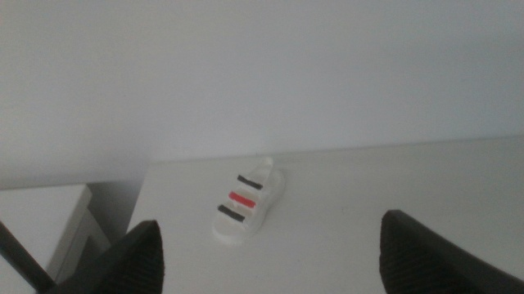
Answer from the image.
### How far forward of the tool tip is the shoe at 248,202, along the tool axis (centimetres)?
around 30.8 cm

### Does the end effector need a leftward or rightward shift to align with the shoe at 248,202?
left

